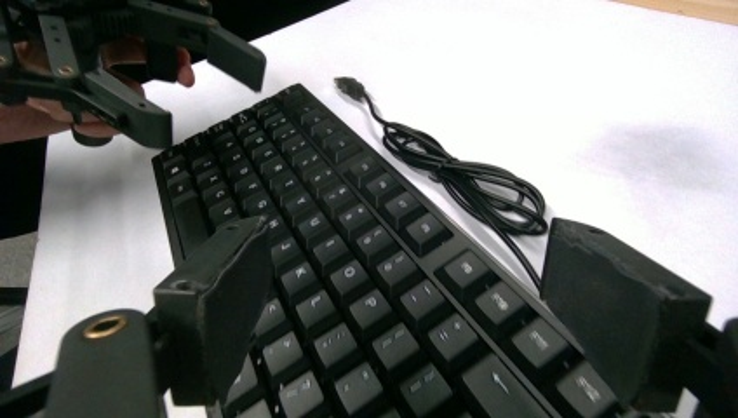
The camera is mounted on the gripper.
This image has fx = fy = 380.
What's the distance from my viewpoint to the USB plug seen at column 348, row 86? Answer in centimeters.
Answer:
Somewhere near 30.6 centimeters.
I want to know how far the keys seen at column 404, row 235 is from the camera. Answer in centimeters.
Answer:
About 17.5 centimeters from the camera.
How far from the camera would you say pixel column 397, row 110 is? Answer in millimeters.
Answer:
Estimated at 286 millimeters.
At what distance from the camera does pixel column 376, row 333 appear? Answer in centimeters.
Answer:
Depth: 14.7 centimeters.
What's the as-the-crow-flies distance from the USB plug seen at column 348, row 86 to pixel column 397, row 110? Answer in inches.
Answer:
They're about 1.9 inches apart.
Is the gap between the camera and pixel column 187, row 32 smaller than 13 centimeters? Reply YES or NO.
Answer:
NO.
